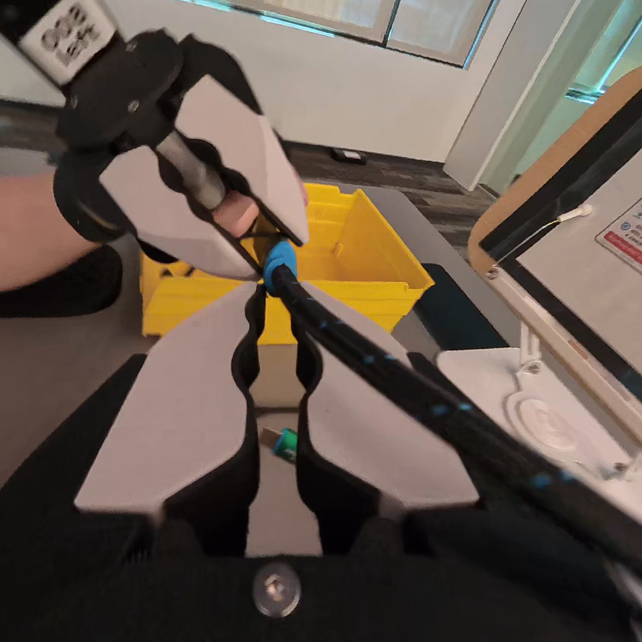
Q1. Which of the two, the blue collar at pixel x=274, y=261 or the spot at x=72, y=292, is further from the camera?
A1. The spot at x=72, y=292.

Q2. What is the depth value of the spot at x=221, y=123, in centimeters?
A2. 15.8 cm.

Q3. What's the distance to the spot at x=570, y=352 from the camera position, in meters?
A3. 0.341 m.

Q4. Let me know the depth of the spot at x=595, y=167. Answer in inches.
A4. 14.8 in.

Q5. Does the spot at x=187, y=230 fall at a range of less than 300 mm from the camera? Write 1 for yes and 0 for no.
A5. 1

